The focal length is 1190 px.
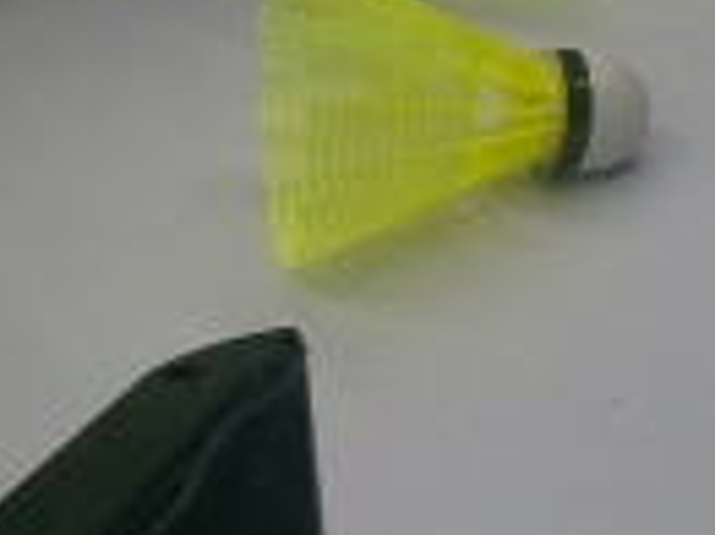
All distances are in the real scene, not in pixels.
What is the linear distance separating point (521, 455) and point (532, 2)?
0.585 ft

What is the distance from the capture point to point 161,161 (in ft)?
0.982

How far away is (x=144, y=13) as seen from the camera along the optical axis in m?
0.375

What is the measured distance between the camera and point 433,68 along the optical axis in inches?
9.42

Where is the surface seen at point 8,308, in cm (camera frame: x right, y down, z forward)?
(-6.6, 0.8, 26.1)

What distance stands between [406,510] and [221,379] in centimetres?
10.8

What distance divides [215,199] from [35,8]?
142 millimetres

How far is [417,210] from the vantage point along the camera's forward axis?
0.244 metres

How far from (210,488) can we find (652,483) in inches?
4.76

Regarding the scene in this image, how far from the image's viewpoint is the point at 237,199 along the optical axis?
0.279 meters

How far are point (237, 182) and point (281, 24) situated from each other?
0.054 metres

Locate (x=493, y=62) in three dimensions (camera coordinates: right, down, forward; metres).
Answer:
(0.028, -0.041, 0.243)

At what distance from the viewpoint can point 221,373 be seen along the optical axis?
90 millimetres

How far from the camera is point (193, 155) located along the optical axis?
30.0cm

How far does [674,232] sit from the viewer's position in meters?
0.237

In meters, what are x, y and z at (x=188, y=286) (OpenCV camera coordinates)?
(-0.032, 0.004, 0.255)

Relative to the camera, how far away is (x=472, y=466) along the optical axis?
0.196 metres
